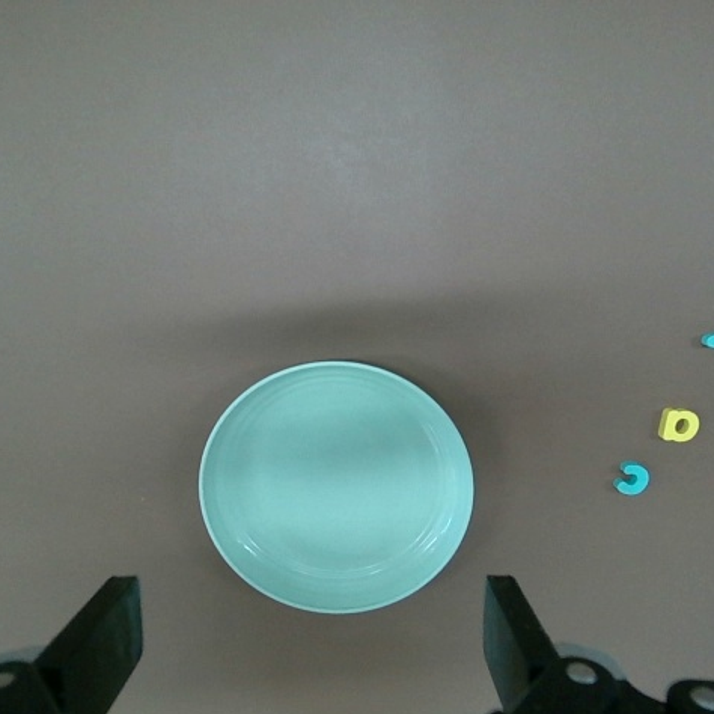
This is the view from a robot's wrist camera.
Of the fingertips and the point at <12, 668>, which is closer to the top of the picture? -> the fingertips
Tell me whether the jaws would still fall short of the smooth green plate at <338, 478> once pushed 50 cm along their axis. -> no
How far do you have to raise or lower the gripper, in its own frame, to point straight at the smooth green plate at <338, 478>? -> down by 4.4 cm
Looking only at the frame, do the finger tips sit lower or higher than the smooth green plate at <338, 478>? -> lower
